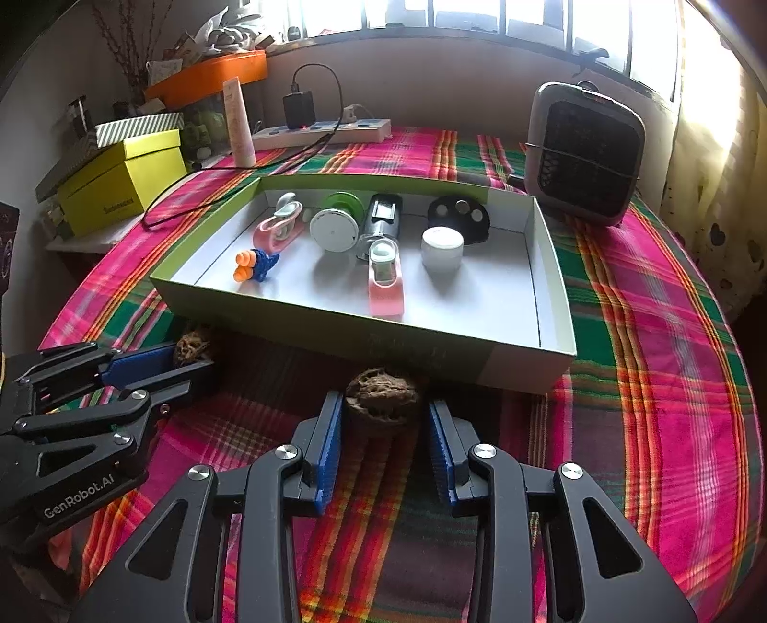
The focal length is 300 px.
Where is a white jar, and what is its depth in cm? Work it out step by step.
Location: (442, 247)
Opposite edges: (421, 250), (463, 250)
Apparent span = 463 - 421 = 42 px
Real span ~ 2.6 cm
Distance from the camera = focal length * real span / apparent span = 300 * 2.6 / 42 = 18.6 cm
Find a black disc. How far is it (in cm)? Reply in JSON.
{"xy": [458, 216], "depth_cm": 19.8}
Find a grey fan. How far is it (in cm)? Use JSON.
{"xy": [585, 154], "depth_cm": 18.5}
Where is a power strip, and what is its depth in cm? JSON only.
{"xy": [321, 132], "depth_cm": 39.0}
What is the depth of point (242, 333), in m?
0.16
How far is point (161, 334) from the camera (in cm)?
16.6
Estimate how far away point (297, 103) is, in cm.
37.7
